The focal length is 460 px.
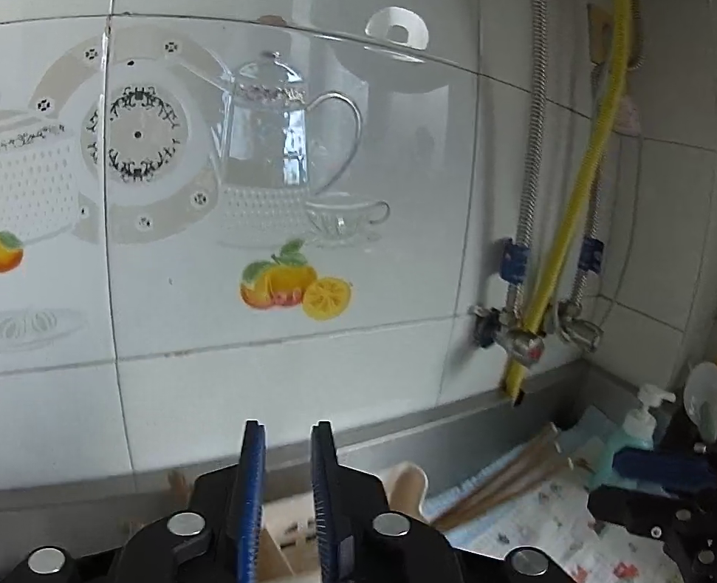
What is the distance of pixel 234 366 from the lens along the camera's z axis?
1.163 ft

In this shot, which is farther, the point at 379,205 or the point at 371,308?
the point at 371,308

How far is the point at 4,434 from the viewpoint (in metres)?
0.259

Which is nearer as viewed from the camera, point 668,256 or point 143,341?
point 143,341

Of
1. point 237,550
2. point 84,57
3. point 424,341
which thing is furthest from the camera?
point 424,341

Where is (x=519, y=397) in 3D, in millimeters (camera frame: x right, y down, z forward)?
(212, 132, 555)

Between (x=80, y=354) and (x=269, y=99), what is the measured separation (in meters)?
0.232

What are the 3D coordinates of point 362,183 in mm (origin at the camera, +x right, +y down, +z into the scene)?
(5, -89, 370)

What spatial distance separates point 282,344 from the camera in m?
0.373

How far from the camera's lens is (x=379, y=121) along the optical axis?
0.361 meters

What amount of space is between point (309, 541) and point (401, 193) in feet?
0.985

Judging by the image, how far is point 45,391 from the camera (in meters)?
0.273

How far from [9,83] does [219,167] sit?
0.534ft

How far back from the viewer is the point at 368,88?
1.139 ft

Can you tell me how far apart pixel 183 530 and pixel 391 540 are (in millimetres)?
36

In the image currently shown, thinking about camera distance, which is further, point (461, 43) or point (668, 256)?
point (668, 256)

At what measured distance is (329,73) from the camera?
32.6 centimetres

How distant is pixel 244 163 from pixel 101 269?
4.99 inches

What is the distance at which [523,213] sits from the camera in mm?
434

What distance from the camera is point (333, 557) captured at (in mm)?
68

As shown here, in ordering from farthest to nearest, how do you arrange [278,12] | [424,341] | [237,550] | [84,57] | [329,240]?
1. [424,341]
2. [329,240]
3. [278,12]
4. [84,57]
5. [237,550]

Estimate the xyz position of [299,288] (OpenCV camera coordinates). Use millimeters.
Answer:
(-48, -3, 366)

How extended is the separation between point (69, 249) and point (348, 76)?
0.247m
